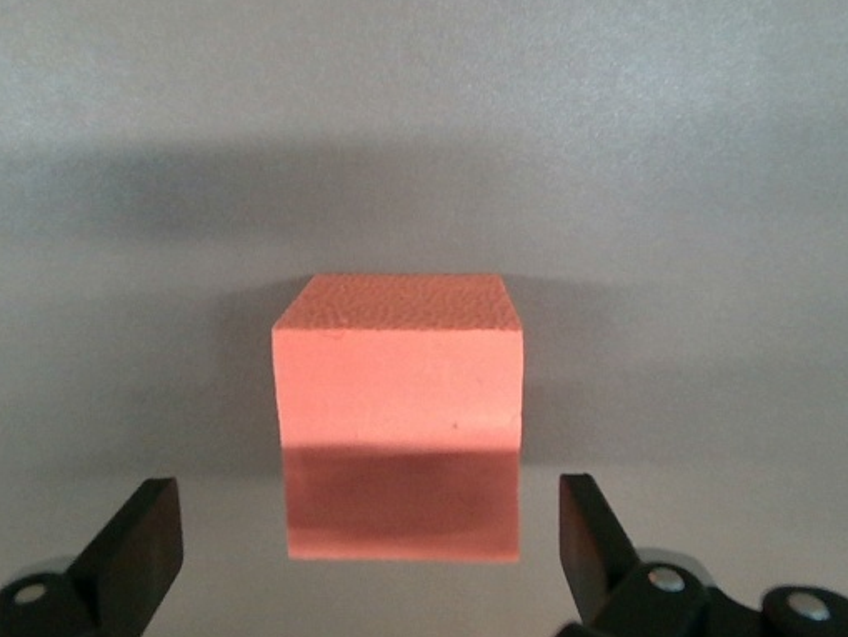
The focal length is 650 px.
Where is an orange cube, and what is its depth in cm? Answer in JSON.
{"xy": [397, 416], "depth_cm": 15.3}
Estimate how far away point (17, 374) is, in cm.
21.7
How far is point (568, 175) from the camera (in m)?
0.20
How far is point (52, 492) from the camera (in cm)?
22.4
